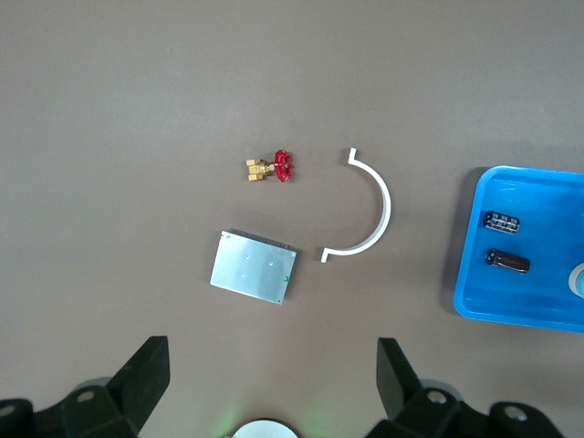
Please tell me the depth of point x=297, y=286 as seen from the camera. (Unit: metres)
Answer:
~0.644 m
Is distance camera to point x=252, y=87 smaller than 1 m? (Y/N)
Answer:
Y
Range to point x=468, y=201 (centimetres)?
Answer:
~59.9 cm
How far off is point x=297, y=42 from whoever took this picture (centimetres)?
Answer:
~56.8 cm
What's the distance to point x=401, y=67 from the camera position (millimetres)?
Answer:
~567 mm
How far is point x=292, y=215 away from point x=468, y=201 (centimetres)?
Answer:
~30.2 cm
